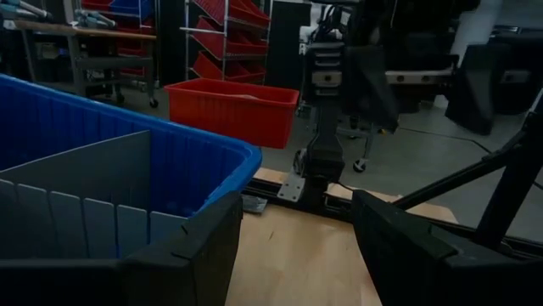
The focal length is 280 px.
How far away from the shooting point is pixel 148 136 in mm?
434

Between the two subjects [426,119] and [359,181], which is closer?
[359,181]

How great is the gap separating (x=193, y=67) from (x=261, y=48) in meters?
1.015

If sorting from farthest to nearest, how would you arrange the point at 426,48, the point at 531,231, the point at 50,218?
the point at 531,231 → the point at 50,218 → the point at 426,48

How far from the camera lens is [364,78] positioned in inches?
8.51

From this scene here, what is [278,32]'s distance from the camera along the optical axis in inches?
144.66

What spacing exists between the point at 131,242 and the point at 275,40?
3810 millimetres

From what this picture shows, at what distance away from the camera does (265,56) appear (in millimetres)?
3766

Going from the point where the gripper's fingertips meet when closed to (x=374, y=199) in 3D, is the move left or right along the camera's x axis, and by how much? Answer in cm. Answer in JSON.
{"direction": "right", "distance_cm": 2.6}

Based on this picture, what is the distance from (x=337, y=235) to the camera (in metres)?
0.572

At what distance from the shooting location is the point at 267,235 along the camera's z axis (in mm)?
544

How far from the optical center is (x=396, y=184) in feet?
8.455

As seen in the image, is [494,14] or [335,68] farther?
[494,14]

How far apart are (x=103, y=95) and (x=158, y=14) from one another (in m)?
1.612

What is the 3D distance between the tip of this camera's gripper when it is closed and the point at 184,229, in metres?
0.051

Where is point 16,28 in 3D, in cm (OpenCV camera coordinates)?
(-278.1, -137.2, 295.2)

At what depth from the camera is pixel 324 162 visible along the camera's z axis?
0.582 meters

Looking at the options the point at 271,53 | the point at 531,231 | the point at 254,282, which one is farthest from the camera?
the point at 271,53

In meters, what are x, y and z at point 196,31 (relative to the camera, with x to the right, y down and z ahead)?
(-0.757, -1.213, 2.688)

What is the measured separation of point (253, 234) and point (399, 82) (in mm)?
406

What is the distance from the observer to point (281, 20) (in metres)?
3.630

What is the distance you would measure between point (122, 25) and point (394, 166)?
15.758 feet

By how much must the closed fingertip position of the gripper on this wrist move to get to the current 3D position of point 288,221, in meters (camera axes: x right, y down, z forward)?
(0.022, 0.124, 0.487)

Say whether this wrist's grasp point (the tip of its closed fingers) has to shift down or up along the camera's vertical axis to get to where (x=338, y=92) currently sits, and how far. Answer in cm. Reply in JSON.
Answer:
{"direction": "up", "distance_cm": 7.8}

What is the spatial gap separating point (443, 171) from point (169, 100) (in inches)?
119.64

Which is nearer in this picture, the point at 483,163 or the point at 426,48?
the point at 426,48

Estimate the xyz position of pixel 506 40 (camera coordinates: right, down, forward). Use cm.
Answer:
(18.1, -8.9, 21.0)
